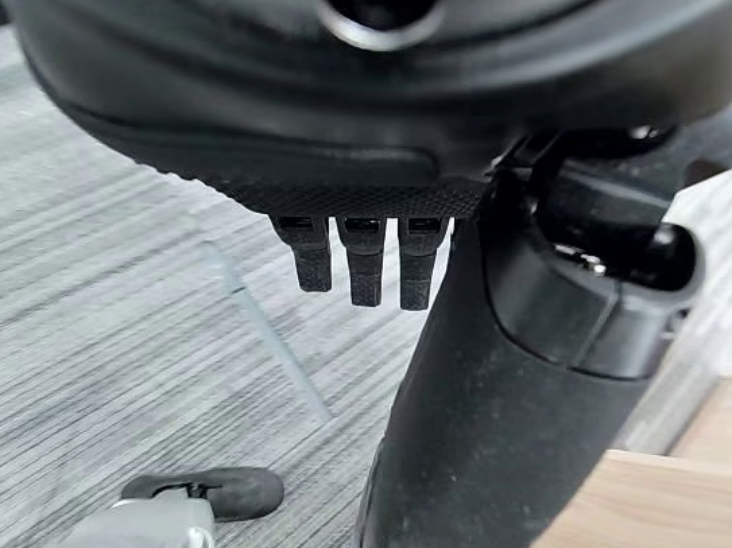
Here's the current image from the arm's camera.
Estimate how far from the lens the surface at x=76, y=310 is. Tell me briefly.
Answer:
57.3 centimetres from the camera.
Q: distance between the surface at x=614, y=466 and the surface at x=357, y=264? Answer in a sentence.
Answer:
That's roughly 37.1 centimetres.
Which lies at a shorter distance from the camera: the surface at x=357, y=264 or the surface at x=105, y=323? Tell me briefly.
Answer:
Going with the surface at x=357, y=264.
